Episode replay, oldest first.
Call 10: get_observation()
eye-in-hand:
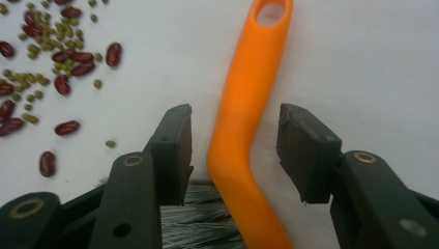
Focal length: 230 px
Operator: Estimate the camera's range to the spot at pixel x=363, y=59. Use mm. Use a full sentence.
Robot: The camera's distance to the spot at pixel x=363, y=59 comes out to 121 millimetres.
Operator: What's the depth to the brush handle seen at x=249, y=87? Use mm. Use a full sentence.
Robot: The distance from the camera to the brush handle seen at x=249, y=87 is 110 millimetres.
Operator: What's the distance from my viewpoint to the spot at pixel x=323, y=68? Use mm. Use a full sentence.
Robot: The distance from the camera to the spot at pixel x=323, y=68 is 123 millimetres.
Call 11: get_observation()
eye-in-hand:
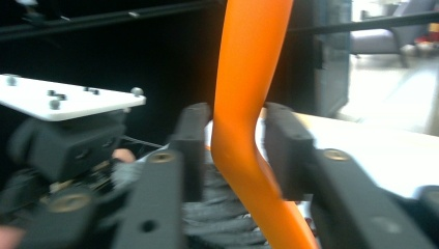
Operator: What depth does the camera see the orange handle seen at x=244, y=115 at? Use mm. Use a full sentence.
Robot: Seen from the camera, the orange handle seen at x=244, y=115 lies at a depth of 92 millimetres.
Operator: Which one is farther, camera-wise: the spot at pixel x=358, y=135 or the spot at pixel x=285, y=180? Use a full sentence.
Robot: When the spot at pixel x=358, y=135 and the spot at pixel x=285, y=180 are compared by camera distance, the farther is the spot at pixel x=358, y=135.
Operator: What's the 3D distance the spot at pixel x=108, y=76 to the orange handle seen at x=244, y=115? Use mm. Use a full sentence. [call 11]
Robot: The estimated distance from the orange handle seen at x=244, y=115 to the spot at pixel x=108, y=76 is 1061 millimetres.
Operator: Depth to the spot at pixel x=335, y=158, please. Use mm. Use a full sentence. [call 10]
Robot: In camera coordinates, the spot at pixel x=335, y=158 has a depth of 71 millimetres.
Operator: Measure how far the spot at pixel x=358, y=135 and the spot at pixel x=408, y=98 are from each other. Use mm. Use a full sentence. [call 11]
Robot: The spot at pixel x=408, y=98 lies at a distance from the spot at pixel x=358, y=135 of about 2051 millimetres.
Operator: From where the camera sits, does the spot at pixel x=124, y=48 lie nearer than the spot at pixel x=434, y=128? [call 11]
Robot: yes
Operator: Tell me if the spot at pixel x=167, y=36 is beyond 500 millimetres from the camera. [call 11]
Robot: yes
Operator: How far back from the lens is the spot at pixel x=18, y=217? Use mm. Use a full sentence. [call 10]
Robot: Along the camera's viewing axis, the spot at pixel x=18, y=217 is 52 millimetres out.
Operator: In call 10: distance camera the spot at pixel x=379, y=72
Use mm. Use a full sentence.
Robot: The picture puts the spot at pixel x=379, y=72 at a depth of 117 millimetres.
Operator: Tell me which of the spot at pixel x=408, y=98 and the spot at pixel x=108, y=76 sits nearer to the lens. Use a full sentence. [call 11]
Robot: Between the spot at pixel x=408, y=98 and the spot at pixel x=108, y=76, the lens is nearest to the spot at pixel x=108, y=76.
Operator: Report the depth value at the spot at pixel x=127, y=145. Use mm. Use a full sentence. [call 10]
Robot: The distance between the lens and the spot at pixel x=127, y=145 is 128 millimetres.
